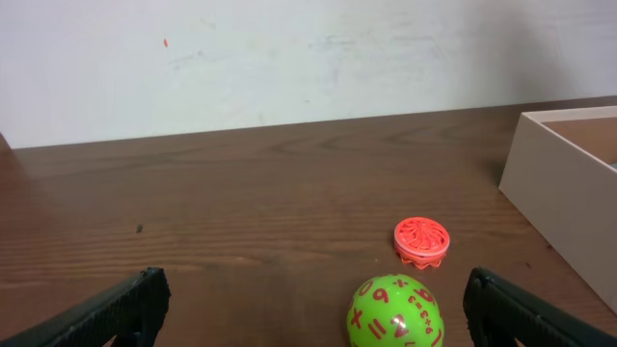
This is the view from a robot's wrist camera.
If you rotated this photo by 180 degrees, would the orange toy be the lower of the two, compared with the green ball?
Answer:
yes
For someone standing in front of the camera and facing it, is the orange toy to their right or left?
Answer:
left
Starting a slow upward pan at the bottom of the picture, which would a viewer see before the other: the green ball or the orange toy?
Answer:
the green ball
